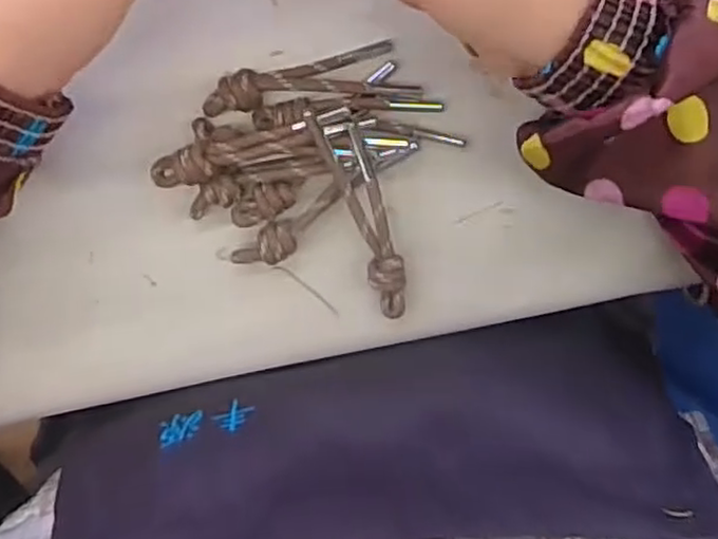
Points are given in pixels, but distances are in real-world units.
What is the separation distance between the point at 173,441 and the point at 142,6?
0.591 feet

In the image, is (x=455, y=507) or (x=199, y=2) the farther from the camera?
(x=199, y=2)

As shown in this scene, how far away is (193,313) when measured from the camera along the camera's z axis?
0.330m

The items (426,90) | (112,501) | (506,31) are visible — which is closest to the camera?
(506,31)

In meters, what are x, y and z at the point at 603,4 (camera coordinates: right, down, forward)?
(0.082, -0.089, 0.236)

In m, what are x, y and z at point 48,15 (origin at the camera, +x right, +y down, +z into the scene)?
(-0.093, -0.077, 0.225)

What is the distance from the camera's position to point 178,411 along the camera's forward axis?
0.315m

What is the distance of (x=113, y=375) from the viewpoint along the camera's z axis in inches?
13.15

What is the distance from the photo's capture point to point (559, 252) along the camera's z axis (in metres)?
0.324

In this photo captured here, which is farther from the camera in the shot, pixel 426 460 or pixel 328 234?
pixel 328 234

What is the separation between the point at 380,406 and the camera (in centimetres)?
30.7

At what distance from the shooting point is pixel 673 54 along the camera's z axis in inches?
8.92

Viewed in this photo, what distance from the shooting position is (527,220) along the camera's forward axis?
1.063 ft

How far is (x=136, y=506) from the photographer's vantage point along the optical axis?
28.0 centimetres

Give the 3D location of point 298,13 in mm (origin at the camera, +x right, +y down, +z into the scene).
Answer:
(-26, -110, 311)

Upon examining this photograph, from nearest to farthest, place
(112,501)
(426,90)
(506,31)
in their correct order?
(506,31)
(112,501)
(426,90)

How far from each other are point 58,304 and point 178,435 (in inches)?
3.28

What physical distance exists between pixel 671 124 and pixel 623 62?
32 millimetres

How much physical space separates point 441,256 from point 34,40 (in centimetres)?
17.9

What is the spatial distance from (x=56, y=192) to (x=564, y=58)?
217 millimetres

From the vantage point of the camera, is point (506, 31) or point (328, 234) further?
point (328, 234)

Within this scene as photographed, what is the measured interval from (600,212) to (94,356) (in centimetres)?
23.4

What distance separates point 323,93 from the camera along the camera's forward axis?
305 millimetres
